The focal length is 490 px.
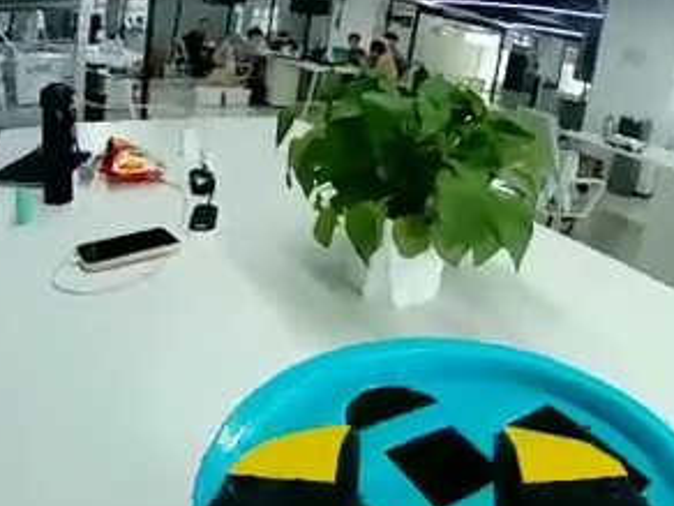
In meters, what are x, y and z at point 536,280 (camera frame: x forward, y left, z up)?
(0.785, -0.342, -0.052)

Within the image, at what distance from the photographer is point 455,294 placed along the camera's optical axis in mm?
716

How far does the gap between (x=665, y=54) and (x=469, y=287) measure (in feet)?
16.849

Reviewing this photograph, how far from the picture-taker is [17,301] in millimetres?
540

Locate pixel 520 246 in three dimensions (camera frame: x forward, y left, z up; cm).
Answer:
(54.7, -21.7, 0.6)

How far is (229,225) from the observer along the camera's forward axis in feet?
2.806

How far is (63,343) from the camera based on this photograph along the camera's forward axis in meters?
0.492

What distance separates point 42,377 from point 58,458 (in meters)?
0.117

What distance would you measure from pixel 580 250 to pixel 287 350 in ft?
2.325

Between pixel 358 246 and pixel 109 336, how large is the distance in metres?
0.315

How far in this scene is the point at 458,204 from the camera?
1.688 ft

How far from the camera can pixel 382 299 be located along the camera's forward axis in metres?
0.675

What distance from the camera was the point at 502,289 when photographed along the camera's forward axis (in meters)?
0.745

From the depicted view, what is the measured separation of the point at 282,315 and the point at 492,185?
0.308 m

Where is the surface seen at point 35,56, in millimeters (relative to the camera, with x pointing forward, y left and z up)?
(1864, 1491, 882)

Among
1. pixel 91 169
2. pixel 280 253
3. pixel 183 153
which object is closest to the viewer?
pixel 280 253

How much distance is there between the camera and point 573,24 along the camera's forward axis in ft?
15.820

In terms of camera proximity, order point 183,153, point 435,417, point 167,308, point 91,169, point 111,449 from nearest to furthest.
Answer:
point 435,417, point 111,449, point 167,308, point 91,169, point 183,153

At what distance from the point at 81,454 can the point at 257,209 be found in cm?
65.4

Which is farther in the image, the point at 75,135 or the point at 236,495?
the point at 75,135

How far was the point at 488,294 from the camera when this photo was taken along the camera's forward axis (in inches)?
28.38

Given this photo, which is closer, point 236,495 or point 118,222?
point 236,495

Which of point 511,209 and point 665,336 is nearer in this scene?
point 511,209
